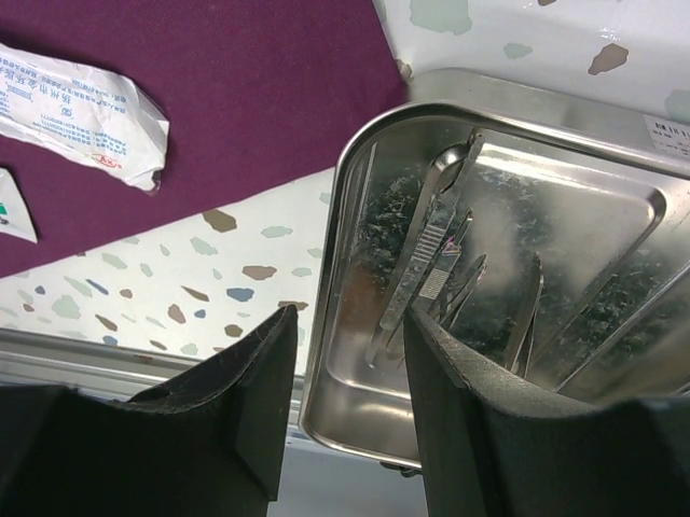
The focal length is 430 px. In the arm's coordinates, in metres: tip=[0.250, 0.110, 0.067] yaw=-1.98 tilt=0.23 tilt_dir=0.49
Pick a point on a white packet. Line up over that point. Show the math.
White packet: pixel (82, 112)
Where the gripper would land: (373, 218)
Error right in the image ≈ -0.118 m
Error up in the image ≈ 0.046 m
Image right, in the arm's axes = (cos(yaw), sin(yaw)) = (cos(-1.98), sin(-1.98)) = (-0.398, -0.917)
Image up, in the arm's axes = (-sin(yaw), cos(yaw)) = (0.917, -0.398)
Move = error right * image right + error up * image up = -0.118 * (-0.398, -0.917) + 0.046 * (0.917, -0.398) = (0.089, 0.090) m
Target = tip + move = (0.250, 0.110) + (0.089, 0.090) = (0.339, 0.200) m
Length of the move = sqrt(0.089^2 + 0.090^2) = 0.127 m
Lined up already (within 0.02 m)? 0.127 >= 0.02, so no
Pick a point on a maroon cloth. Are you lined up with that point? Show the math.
Maroon cloth: pixel (264, 85)
Where the gripper would land: (373, 218)
Error right in the image ≈ -0.043 m
Error up in the image ≈ 0.058 m
Image right, in the arm's axes = (cos(yaw), sin(yaw)) = (cos(-1.98), sin(-1.98)) = (-0.398, -0.917)
Image up, in the arm's axes = (-sin(yaw), cos(yaw)) = (0.917, -0.398)
Move = error right * image right + error up * image up = -0.043 * (-0.398, -0.917) + 0.058 * (0.917, -0.398) = (0.070, 0.016) m
Target = tip + move = (0.250, 0.110) + (0.070, 0.016) = (0.320, 0.126) m
Length of the move = sqrt(0.070^2 + 0.016^2) = 0.072 m
Lined up (within 0.02 m)? 0.072 >= 0.02, so no
